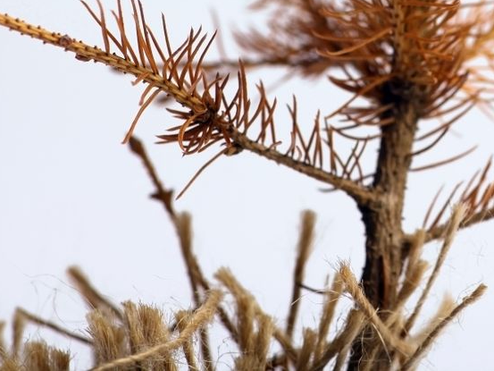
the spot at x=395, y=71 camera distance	26.1 centimetres
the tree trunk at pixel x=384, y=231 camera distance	25.9 centimetres
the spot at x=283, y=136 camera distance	25.0 centimetres
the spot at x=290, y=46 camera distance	30.3 centimetres
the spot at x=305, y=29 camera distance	29.3 centimetres
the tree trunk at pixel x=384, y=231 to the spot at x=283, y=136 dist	2.1 centimetres
